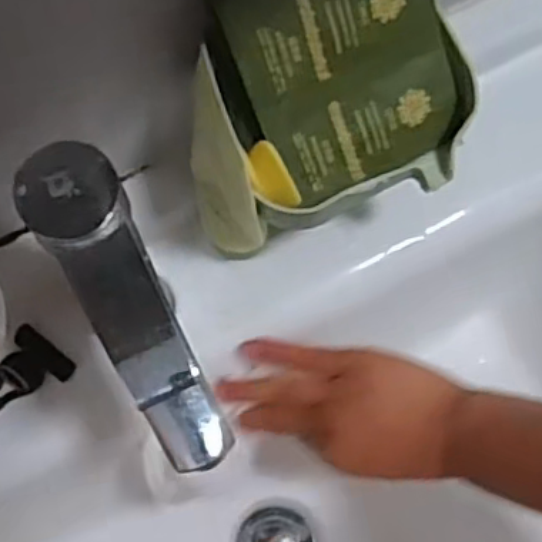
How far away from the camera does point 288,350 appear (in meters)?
0.481

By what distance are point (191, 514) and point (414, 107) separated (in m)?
0.341

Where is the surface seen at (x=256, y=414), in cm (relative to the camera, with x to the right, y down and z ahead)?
(-0.9, 9.2, 50.4)

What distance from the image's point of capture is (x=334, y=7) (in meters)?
0.387

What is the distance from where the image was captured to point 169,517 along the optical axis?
59.0 cm

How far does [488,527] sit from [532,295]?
0.569 ft

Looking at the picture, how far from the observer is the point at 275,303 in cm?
66.2

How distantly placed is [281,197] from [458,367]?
0.291 metres

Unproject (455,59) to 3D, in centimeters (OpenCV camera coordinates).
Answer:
(9.3, -10.3, 42.5)

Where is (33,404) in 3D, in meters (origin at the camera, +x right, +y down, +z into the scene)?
(-0.144, 0.082, 0.483)

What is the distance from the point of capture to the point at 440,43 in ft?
1.368

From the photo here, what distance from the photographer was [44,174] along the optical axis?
331 mm

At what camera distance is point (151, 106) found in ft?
1.488

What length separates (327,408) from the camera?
0.470m

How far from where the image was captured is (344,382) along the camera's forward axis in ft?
1.527

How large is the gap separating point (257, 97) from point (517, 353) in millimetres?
317

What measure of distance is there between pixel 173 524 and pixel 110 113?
31.0 centimetres
